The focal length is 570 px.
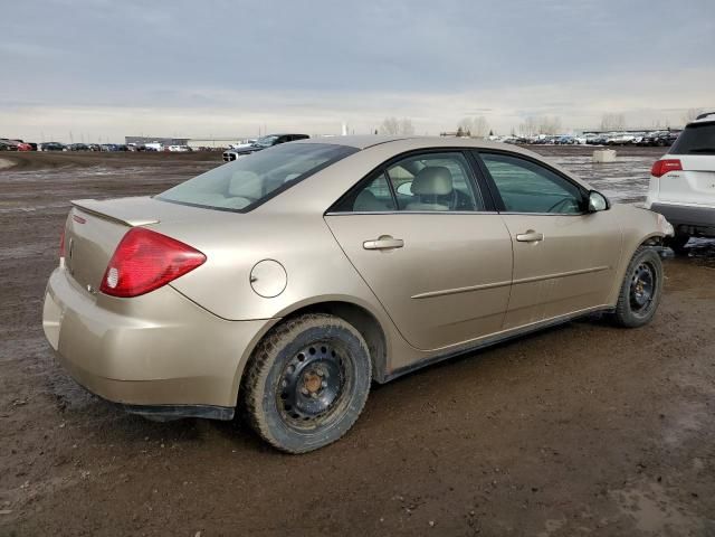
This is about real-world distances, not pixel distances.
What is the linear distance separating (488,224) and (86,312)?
7.61 ft

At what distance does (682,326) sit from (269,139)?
26.5 m

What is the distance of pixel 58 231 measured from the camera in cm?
942

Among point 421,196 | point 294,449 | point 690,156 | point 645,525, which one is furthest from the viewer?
point 690,156

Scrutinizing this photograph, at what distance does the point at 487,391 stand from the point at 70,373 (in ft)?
7.90

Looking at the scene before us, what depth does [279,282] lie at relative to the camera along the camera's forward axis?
267 cm

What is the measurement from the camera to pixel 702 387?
3.69 meters

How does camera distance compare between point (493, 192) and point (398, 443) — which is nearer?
point (398, 443)

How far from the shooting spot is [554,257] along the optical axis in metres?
3.91

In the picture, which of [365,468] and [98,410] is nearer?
[365,468]

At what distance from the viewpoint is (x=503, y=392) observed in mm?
3639

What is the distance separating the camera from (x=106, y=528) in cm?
235

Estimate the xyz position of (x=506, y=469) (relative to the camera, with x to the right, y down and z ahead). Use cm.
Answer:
(73, 98, 278)

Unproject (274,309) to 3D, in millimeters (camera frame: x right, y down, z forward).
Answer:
(-386, 189, 2645)

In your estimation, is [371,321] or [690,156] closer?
[371,321]

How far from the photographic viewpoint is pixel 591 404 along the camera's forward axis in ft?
11.4

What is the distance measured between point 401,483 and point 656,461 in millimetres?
1302

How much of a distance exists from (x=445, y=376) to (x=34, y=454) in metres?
2.46

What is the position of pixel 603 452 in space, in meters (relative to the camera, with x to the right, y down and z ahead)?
(1.27, 0.95, 2.94)

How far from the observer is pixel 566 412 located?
337cm

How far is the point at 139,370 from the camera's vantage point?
97.7 inches

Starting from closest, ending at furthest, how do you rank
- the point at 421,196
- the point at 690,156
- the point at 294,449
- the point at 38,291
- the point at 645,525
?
the point at 645,525, the point at 294,449, the point at 421,196, the point at 38,291, the point at 690,156

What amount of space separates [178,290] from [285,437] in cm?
92
